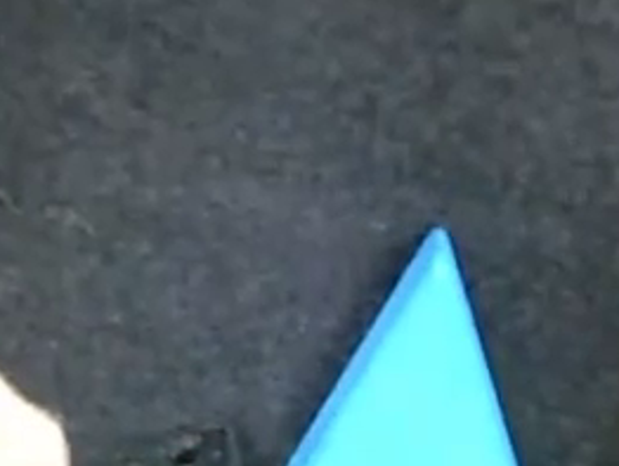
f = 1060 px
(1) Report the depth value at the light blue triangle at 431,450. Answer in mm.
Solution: 112
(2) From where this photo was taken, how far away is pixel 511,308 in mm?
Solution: 110
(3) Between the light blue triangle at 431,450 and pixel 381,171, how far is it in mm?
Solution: 31
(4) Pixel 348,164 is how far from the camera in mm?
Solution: 105
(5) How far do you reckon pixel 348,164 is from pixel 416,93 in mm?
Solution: 10
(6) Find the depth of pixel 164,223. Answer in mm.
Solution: 110
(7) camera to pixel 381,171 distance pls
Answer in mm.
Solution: 105
